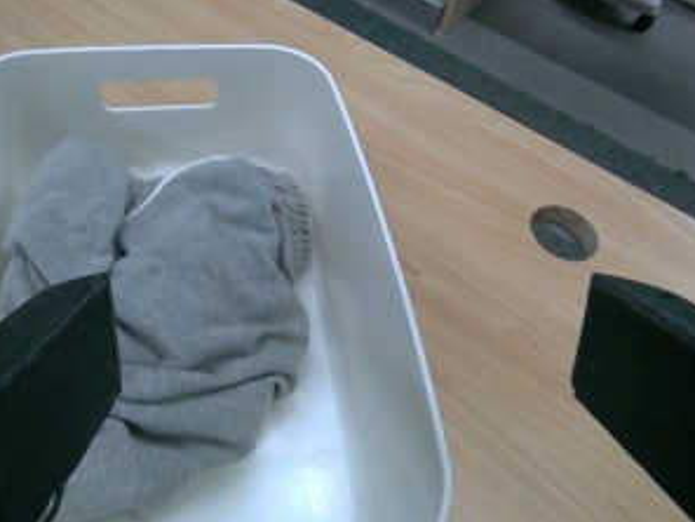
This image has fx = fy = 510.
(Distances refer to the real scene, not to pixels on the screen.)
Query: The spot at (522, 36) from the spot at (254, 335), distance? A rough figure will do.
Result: 65 in
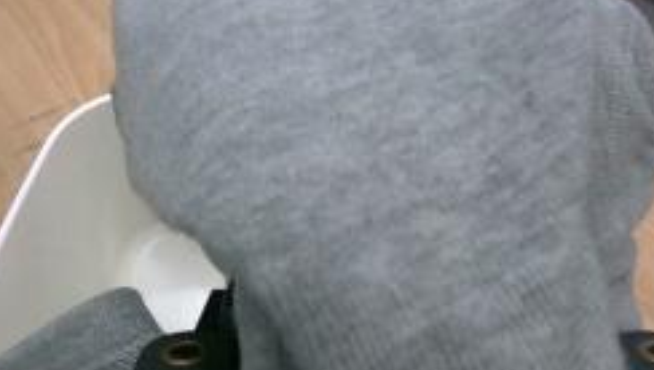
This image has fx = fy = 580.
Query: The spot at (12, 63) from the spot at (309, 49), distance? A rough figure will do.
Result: 15 in
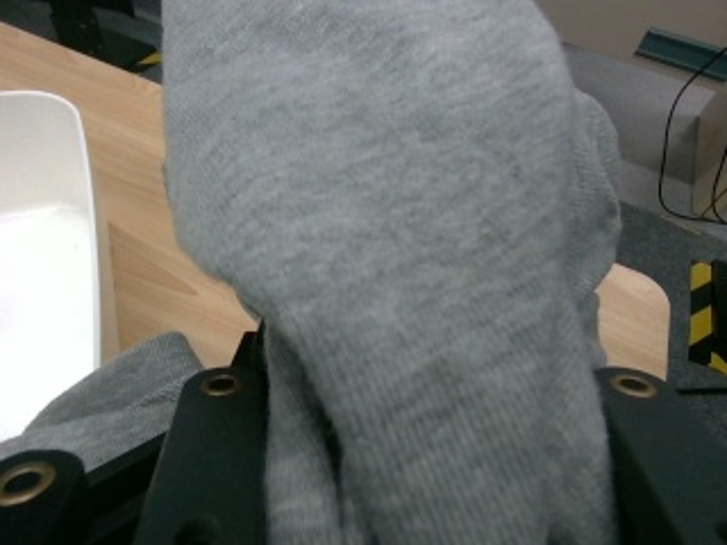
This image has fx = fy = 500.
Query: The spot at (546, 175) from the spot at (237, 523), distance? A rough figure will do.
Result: 2 in
